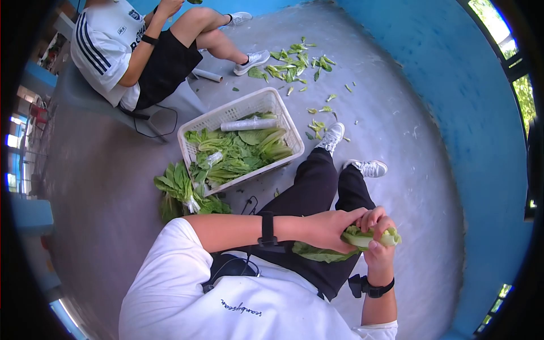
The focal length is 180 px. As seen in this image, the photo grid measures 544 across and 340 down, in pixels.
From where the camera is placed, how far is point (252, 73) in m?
1.104

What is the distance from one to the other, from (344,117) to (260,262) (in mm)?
1021

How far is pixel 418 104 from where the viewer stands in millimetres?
1182

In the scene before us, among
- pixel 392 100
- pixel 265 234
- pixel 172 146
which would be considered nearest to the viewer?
pixel 265 234

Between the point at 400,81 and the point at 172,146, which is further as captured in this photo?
the point at 400,81

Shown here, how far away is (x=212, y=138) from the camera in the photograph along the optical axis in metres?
0.919

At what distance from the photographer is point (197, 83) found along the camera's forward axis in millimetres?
1080

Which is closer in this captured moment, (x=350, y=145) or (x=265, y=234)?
(x=265, y=234)

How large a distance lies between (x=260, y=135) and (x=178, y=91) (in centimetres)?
48.9

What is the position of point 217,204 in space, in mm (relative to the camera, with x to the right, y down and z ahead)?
(-261, 198, 760)

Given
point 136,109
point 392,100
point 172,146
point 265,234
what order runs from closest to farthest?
point 265,234 < point 136,109 < point 172,146 < point 392,100

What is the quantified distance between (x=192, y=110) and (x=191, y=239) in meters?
0.795

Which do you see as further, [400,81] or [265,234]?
[400,81]

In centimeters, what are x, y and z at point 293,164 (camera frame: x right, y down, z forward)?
(11.5, 1.8, 104.6)

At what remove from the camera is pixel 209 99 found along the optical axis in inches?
42.15

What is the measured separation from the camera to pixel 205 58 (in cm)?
109.4

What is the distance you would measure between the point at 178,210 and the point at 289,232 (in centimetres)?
89.7

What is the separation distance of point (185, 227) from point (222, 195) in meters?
0.763

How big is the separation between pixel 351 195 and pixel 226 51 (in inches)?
35.37

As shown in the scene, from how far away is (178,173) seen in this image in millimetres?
719

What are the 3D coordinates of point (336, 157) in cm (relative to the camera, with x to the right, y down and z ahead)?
(39.6, -2.4, 107.7)

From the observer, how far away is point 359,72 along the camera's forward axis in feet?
3.755

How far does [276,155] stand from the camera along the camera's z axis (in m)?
0.922
